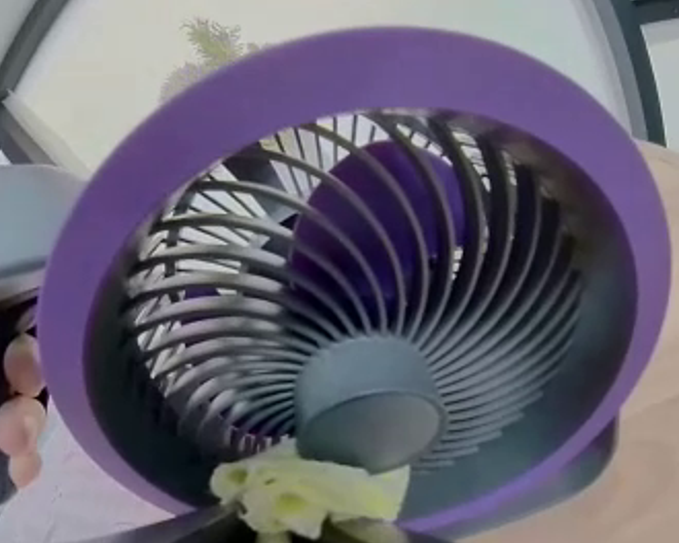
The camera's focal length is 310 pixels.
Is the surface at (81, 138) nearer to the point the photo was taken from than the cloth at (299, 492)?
no
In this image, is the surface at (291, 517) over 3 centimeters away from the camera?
yes
